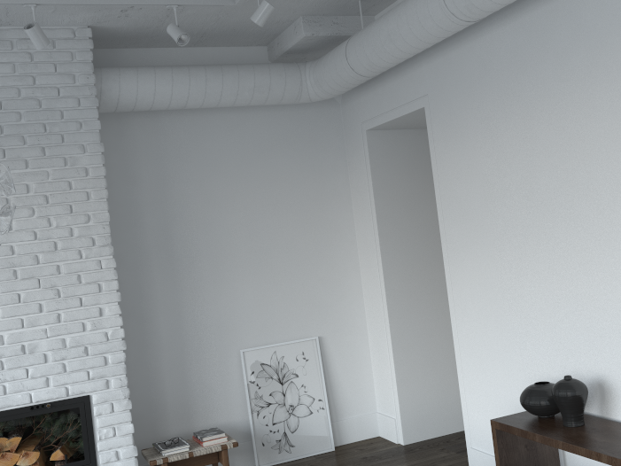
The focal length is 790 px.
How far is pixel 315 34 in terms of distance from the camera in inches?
218

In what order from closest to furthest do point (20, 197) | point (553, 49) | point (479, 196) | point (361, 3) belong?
point (553, 49)
point (479, 196)
point (20, 197)
point (361, 3)

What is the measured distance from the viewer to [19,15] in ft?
15.9

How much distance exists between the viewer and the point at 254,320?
20.0 feet

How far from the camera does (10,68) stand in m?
5.00

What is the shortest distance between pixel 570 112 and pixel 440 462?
2796mm

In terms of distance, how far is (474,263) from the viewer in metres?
4.83

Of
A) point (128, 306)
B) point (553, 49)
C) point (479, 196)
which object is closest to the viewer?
point (553, 49)

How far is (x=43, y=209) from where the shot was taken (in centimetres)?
504

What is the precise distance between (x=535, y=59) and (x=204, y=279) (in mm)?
3039

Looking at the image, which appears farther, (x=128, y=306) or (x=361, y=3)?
(x=128, y=306)

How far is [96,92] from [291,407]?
9.02ft

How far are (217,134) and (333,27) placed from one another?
48.4 inches

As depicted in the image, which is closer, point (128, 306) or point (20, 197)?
point (20, 197)

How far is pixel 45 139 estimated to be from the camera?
5057 mm

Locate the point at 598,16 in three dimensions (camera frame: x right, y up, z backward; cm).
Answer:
(134, 101, -359)

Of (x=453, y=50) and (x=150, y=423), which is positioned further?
(x=150, y=423)

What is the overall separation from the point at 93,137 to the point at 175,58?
115 centimetres

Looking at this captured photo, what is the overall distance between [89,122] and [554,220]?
3001mm

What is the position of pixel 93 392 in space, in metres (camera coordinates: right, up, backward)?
(-1.38, -1.02, -5.11)

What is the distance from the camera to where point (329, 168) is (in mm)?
6379

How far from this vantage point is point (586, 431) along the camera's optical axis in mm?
3647

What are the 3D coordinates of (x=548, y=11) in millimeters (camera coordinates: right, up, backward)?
(1209, 1121, -3904)
